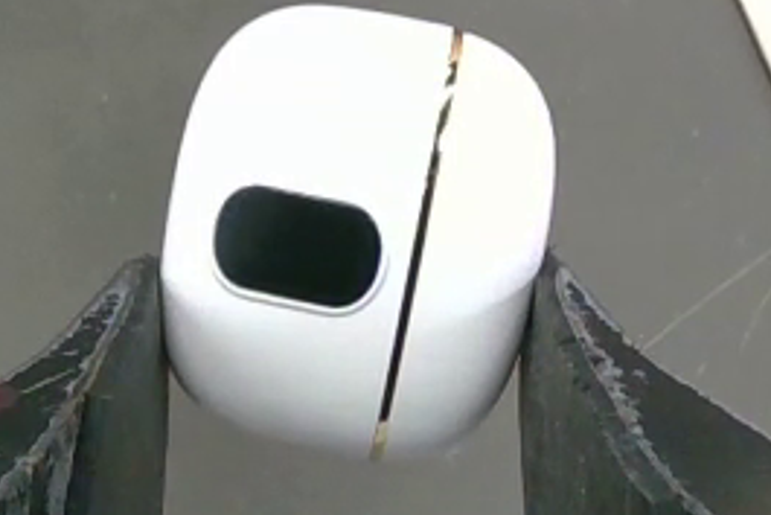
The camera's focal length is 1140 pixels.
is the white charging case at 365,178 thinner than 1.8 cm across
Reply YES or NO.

NO

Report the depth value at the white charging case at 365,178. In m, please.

about 0.126 m

